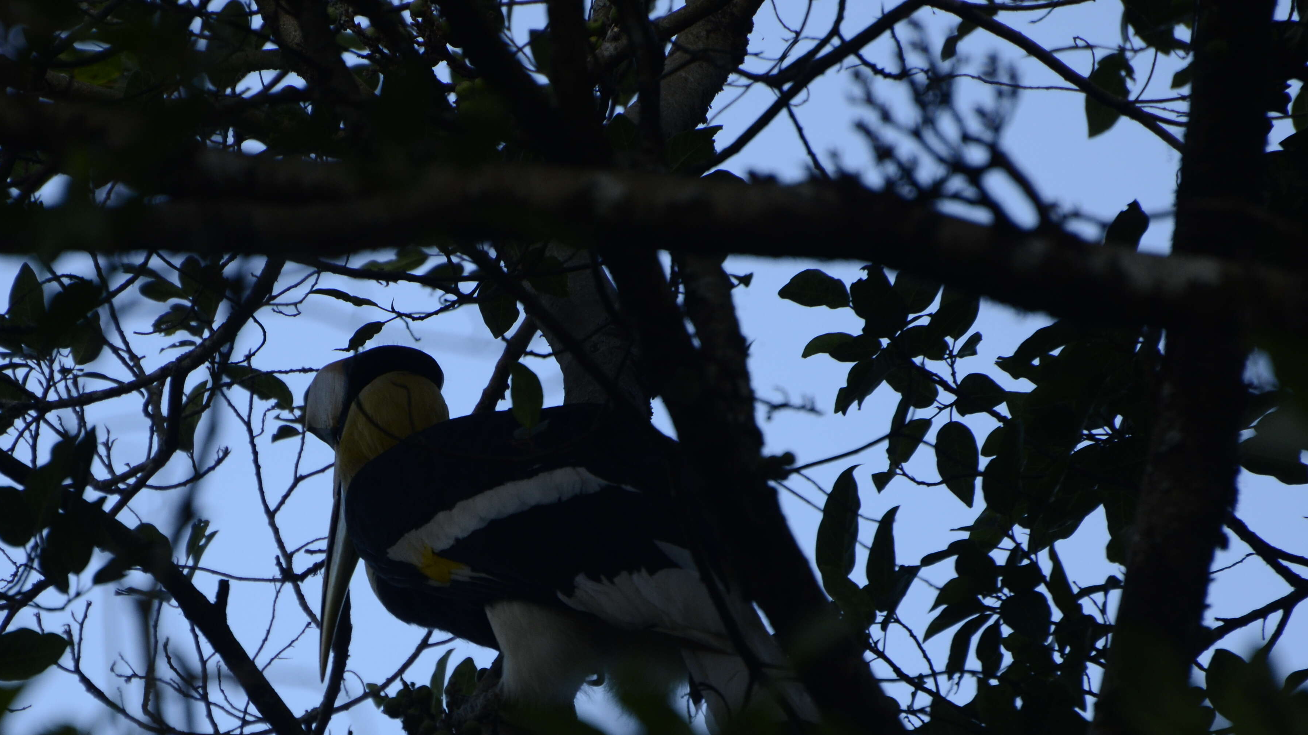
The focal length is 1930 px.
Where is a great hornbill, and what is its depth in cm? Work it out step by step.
Position in the image: (529, 541)
Opposite edges: (306, 415), (811, 704)
Size in pixels = √((811 − 306)² + (704 − 415)²) = 582 px
Actual size ≈ 65.0 cm
Distance from the camera = focal length × actual size ÷ size in pixels = 1930 × 65.0 ÷ 582 = 215.5 cm
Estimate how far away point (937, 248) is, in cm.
113.1
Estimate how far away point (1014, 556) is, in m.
1.743
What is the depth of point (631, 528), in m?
2.116
